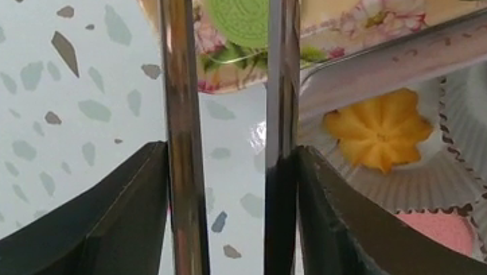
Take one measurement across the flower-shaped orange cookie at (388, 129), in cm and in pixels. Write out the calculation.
Real size ≈ 3.8 cm
Endpoints: (340, 149), (422, 117)
Apparent size = √((422 - 340)² + (149 - 117)²) = 88 px
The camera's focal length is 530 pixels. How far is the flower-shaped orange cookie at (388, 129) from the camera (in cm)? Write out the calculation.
Depth = focal length × real size / apparent size = 530 × 3.8 / 88 = 22.9 cm
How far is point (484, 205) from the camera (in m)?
0.218
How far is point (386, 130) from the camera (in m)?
0.223
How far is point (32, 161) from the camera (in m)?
0.324
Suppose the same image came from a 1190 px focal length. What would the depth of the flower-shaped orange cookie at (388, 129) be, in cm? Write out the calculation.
Depth = focal length × real size / apparent size = 1190 × 3.8 / 88 = 51.4 cm
